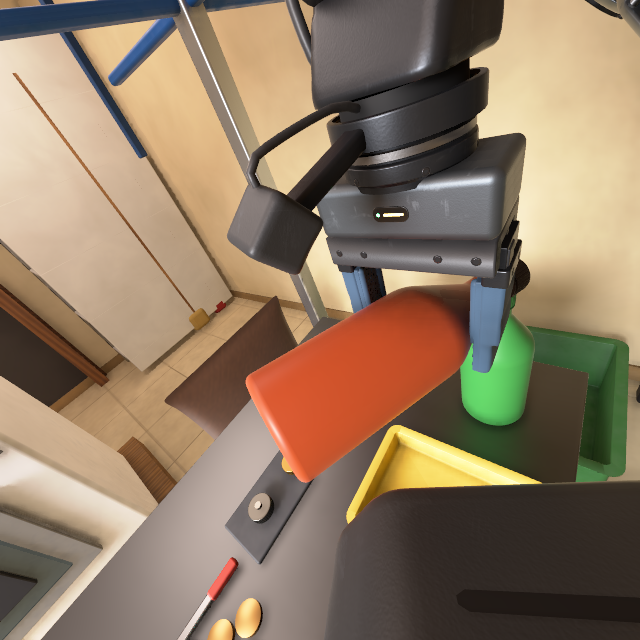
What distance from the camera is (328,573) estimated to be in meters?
0.430

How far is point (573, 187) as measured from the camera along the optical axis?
93.7cm

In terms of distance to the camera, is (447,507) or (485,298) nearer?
(447,507)

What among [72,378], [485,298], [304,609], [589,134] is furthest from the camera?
[72,378]

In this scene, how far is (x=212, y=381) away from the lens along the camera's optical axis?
1235 mm

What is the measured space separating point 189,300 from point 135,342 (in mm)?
547

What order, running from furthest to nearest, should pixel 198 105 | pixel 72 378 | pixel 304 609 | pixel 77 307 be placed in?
pixel 72 378, pixel 77 307, pixel 198 105, pixel 304 609

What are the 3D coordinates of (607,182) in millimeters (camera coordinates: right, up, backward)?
(876, 419, -885)

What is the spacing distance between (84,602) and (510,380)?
0.806m

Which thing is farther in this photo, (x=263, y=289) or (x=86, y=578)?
(x=263, y=289)

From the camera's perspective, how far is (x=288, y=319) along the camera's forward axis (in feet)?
7.867

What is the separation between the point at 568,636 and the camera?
0.148ft

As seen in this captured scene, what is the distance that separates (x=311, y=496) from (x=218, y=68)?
0.965 metres

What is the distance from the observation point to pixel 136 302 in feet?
7.510

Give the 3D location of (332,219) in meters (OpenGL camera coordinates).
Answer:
(0.007, 0.058, -0.168)

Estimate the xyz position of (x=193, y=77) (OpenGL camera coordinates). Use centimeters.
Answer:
(-65.9, 126.3, -151.2)

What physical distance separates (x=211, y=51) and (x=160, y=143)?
1.737m

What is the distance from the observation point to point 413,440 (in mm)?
502

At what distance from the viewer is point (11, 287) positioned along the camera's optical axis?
84.14 inches

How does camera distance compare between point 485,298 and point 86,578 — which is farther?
point 86,578

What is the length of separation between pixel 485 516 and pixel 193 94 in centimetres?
211.5

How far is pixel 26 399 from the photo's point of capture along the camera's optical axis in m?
1.230

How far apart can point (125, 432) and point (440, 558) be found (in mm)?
2477
